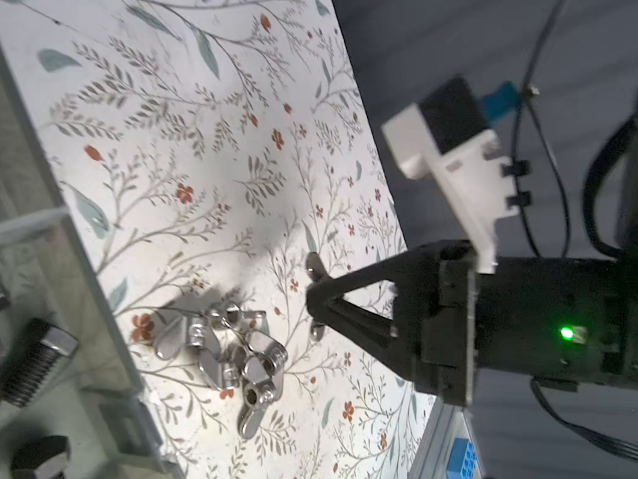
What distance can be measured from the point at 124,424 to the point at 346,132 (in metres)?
0.39

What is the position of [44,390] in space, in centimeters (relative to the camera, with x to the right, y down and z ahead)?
(-13.0, 6.7, 17.3)

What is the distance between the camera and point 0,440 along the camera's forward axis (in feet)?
0.51

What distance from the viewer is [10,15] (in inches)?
7.73

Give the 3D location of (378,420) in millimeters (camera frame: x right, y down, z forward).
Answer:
(61, 183, 434)

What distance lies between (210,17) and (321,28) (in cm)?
18.8

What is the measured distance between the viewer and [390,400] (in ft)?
1.52

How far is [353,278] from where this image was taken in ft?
0.81

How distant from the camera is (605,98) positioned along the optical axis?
0.48 metres

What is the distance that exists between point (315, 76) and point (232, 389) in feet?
1.05

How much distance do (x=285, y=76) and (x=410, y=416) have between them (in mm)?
388

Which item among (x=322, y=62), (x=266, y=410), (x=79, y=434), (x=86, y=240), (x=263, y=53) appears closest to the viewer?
(x=79, y=434)

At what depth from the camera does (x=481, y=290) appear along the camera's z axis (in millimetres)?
217

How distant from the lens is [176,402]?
23.4cm

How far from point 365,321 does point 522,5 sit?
409mm

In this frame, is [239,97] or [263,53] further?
[263,53]

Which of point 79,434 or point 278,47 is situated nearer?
point 79,434

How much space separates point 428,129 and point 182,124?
6.43 inches

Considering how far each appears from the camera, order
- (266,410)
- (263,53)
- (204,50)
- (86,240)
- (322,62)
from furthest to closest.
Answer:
(322,62), (263,53), (204,50), (266,410), (86,240)

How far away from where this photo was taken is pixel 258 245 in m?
0.32

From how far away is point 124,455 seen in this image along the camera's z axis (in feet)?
0.59

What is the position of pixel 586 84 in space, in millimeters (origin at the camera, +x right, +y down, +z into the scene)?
(278, -151, 481)

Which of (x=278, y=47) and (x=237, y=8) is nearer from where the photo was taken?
(x=237, y=8)
